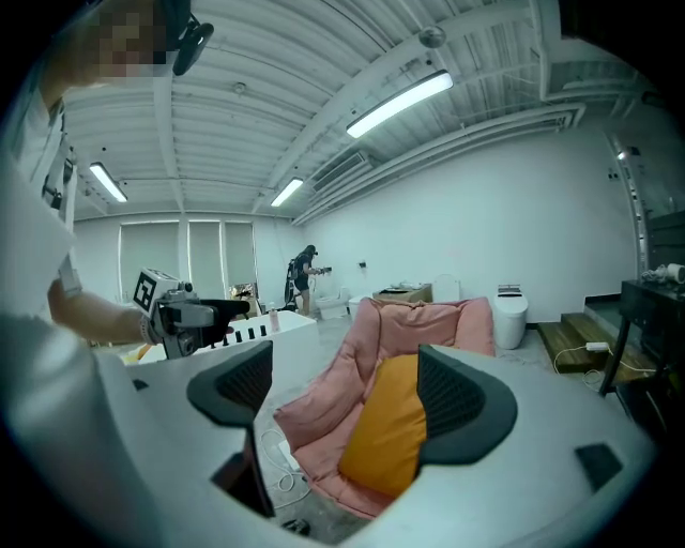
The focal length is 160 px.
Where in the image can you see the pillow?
[387,429]

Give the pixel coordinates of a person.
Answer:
[301, 273]

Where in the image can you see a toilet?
(513, 316)

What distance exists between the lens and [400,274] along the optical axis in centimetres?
268.1

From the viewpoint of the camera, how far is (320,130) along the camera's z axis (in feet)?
5.116

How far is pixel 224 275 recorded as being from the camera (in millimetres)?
3403

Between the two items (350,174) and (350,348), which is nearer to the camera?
(350,348)

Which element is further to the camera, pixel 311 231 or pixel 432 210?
pixel 311 231

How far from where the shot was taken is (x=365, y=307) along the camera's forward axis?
33.08 inches

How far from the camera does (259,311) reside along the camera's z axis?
2.608 m

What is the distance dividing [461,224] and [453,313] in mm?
1936

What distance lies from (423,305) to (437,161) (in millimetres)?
2378

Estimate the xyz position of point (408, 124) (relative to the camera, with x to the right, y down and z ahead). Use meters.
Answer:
(0.914, -1.916, 1.668)

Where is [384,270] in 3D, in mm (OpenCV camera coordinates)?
(813, 75, 2916)

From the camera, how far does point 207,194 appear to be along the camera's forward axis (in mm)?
2655

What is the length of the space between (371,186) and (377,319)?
2787mm

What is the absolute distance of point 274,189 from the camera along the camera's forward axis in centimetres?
289.8

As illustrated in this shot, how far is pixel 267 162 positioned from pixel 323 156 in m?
0.939

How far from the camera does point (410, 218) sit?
8.133ft

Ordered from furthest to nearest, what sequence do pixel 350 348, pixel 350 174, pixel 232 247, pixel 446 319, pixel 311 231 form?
pixel 311 231 > pixel 232 247 > pixel 350 174 > pixel 350 348 > pixel 446 319
